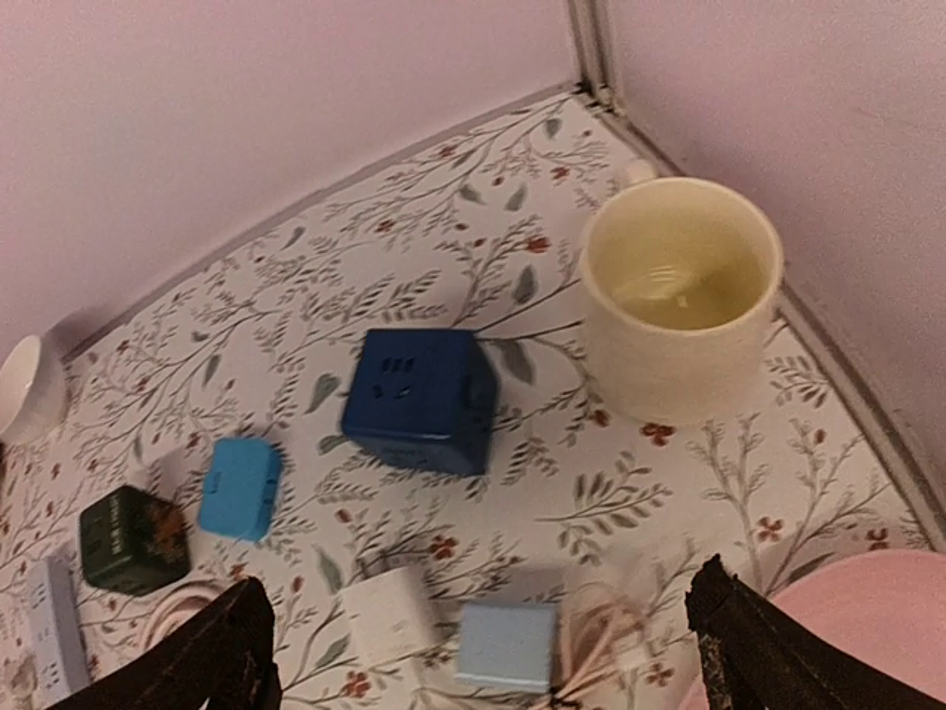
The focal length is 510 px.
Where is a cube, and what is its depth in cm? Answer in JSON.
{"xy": [424, 385], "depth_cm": 23.1}
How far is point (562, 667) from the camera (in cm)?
20.0
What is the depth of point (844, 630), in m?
0.160
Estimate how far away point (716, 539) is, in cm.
21.4
